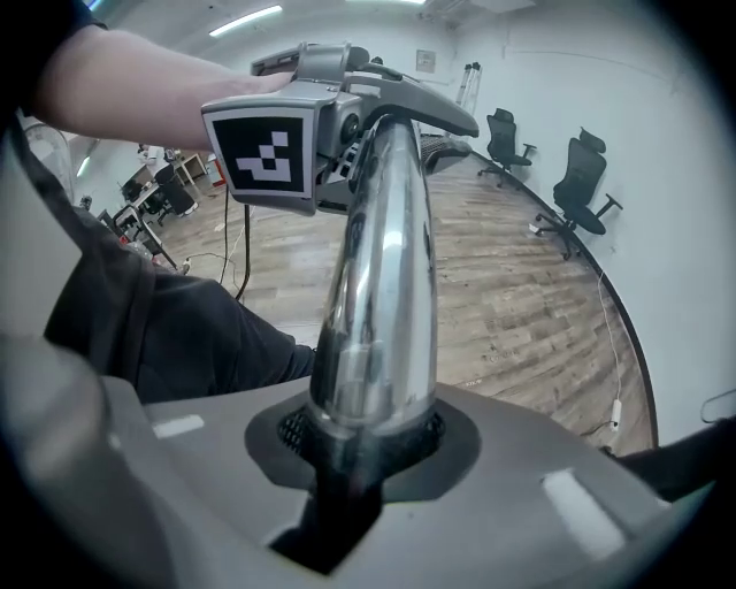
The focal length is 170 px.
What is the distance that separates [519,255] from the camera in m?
1.161

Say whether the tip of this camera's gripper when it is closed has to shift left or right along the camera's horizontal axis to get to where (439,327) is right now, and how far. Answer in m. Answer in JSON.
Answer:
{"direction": "right", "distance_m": 0.403}

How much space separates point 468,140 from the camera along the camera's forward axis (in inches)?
108.20

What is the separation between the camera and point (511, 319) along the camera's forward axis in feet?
2.860

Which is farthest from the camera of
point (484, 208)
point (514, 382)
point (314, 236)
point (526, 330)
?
point (484, 208)

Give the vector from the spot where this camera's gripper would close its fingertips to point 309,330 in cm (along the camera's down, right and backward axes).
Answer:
(18.5, -30.6, -81.2)

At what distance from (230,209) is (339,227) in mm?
1674

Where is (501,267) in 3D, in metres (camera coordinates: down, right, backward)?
(-0.150, 1.008, -1.100)

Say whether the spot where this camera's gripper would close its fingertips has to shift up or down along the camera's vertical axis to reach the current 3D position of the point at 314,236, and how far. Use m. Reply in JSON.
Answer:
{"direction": "up", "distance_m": 0.470}

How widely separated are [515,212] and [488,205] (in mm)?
375

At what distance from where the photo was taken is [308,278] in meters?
1.111

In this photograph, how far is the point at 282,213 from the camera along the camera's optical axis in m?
1.601

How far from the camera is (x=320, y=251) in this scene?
1248 millimetres

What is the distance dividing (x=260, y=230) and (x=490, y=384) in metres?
2.069

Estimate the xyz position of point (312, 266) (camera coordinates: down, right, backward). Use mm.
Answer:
(-148, -377, -1169)

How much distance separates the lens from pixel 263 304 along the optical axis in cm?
101.6

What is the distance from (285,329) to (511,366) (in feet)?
4.147

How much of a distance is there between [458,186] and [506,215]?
694 millimetres

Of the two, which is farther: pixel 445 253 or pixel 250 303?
pixel 445 253

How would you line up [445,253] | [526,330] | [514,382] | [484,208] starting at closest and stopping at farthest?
[514,382] → [526,330] → [445,253] → [484,208]

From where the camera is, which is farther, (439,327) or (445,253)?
(445,253)

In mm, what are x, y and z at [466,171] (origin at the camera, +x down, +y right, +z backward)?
(-1774, 1527, -2159)

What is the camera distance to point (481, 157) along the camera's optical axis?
2581mm

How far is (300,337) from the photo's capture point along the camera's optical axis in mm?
898

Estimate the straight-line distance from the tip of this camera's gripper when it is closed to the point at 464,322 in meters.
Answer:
0.970

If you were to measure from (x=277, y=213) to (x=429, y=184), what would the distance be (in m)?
1.758
